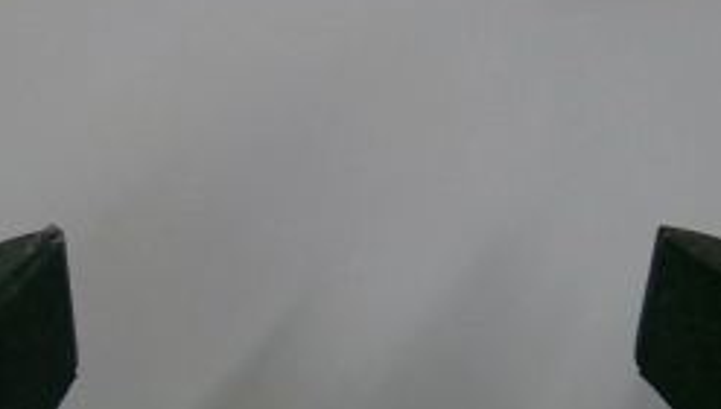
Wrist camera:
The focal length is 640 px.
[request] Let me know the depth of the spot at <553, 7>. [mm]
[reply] I'd estimate 180 mm.
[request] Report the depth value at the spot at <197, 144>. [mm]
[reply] Roughly 166 mm from the viewpoint.
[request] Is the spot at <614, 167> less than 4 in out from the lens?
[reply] no
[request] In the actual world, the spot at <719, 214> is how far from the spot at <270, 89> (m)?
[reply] The distance is about 0.111 m.
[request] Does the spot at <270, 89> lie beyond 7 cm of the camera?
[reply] yes
